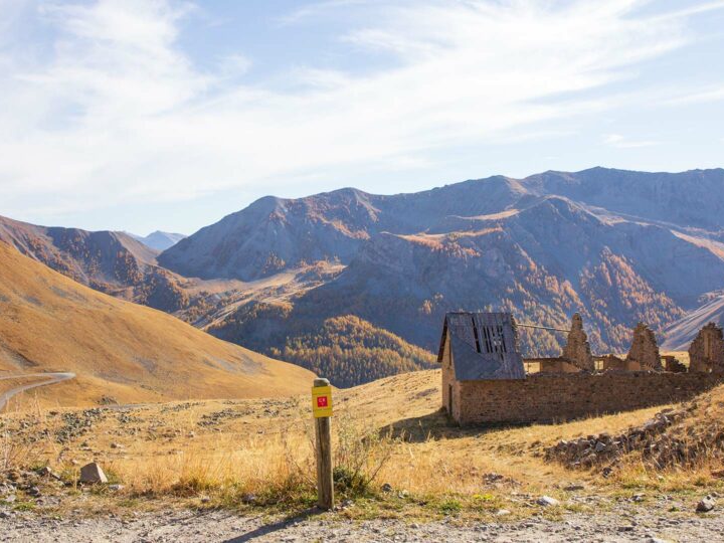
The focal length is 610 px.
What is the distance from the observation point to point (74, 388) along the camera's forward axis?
7793 cm

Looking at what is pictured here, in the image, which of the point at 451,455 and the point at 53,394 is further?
the point at 53,394

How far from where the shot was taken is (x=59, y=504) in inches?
401

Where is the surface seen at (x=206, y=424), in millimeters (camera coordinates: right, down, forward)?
(-10469, 10345, 40936)

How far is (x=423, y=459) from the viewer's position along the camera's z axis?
51.0 feet

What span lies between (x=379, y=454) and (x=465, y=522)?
3410 millimetres

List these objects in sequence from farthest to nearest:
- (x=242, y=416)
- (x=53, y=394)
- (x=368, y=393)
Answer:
(x=53, y=394) > (x=368, y=393) > (x=242, y=416)

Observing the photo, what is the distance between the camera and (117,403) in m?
75.6

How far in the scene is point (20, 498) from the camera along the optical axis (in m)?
10.4

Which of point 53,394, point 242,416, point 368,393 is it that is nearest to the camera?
point 242,416

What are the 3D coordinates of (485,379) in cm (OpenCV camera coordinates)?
(609, 537, 3053)

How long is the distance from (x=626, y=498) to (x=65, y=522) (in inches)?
360

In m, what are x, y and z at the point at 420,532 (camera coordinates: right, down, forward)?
(0.82, 3.66, 8.62)

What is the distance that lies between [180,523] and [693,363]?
1194 inches

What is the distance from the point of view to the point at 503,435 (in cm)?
2614

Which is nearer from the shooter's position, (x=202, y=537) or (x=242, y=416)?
(x=202, y=537)

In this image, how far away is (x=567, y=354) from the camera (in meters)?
38.3

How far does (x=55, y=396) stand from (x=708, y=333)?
231 ft

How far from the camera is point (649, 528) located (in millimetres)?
8668

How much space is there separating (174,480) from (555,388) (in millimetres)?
23590

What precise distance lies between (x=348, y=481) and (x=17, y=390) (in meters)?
77.6

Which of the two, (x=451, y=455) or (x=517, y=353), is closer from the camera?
(x=451, y=455)

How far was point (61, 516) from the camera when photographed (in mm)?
9664
